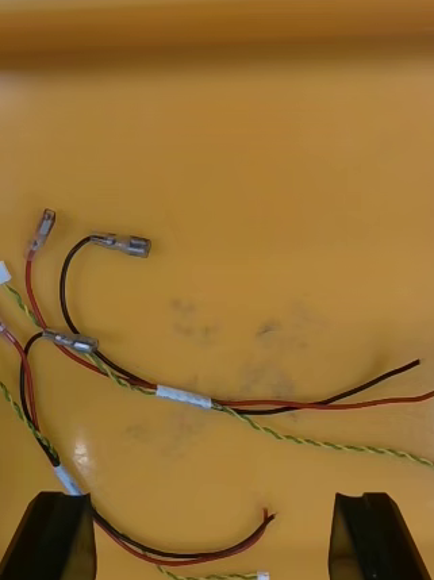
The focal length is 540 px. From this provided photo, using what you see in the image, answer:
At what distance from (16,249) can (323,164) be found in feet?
0.400

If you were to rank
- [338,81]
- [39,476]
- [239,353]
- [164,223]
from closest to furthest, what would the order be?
1. [338,81]
2. [164,223]
3. [239,353]
4. [39,476]

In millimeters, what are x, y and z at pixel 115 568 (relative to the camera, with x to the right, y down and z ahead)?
(-49, 135, 267)

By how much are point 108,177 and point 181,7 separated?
0.285 feet

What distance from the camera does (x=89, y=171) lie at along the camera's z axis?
0.641 feet

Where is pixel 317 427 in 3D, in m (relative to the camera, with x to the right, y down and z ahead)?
(0.043, 0.059, 0.236)

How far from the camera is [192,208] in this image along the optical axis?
0.658ft

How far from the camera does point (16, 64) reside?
7.14 inches

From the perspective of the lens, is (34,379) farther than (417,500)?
No

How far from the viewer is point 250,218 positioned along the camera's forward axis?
0.202m

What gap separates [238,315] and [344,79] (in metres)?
0.098

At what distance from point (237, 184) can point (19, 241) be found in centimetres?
8.7

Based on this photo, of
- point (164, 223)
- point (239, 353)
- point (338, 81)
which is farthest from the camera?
point (239, 353)

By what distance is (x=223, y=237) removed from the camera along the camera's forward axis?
0.205 m

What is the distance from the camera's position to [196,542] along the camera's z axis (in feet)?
0.855

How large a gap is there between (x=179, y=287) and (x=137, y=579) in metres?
0.155

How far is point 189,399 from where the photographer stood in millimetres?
230

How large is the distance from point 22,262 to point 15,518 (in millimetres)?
129

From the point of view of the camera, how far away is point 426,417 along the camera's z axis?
0.234 metres

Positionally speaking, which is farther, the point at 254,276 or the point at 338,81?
the point at 254,276

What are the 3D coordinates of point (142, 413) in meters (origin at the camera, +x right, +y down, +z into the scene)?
(-0.032, 0.053, 0.234)

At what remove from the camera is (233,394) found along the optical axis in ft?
0.756

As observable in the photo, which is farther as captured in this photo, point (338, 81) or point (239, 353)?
point (239, 353)
